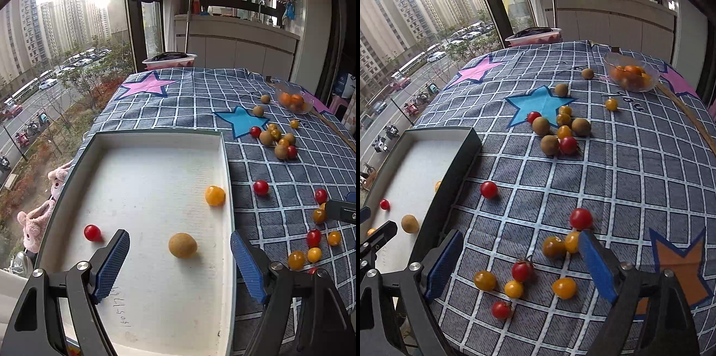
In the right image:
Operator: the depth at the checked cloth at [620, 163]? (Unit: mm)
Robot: Approx. 201 mm
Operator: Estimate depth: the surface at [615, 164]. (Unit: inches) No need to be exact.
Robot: Approx. 8 in
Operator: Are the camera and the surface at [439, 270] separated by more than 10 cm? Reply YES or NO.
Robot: NO
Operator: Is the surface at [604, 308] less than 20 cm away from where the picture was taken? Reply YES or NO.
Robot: YES
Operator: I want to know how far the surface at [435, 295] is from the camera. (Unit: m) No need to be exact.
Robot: Approx. 0.05 m
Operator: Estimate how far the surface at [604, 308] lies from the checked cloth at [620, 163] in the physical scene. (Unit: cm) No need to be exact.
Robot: Approx. 17 cm
